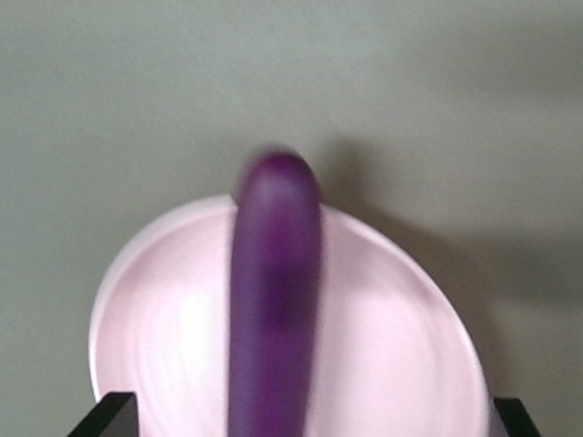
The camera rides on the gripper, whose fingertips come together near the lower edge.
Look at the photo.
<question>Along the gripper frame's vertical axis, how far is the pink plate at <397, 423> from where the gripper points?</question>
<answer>down: 56 millimetres</answer>
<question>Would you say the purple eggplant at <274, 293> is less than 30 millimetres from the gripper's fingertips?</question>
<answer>nope</answer>
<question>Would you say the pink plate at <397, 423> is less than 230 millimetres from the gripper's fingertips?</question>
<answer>yep</answer>
